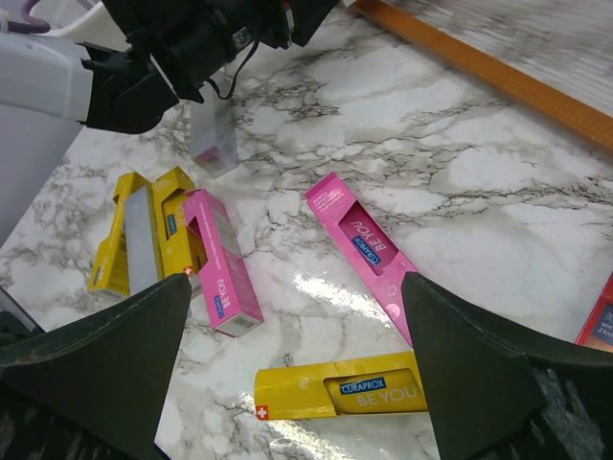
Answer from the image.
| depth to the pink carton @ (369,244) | 0.298 metres |
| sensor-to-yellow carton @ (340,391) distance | 0.257 metres |
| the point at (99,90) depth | 0.324 metres |
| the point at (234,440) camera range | 0.310 metres |
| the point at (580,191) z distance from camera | 0.271 metres |
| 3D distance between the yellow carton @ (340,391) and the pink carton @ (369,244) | 0.110 metres |
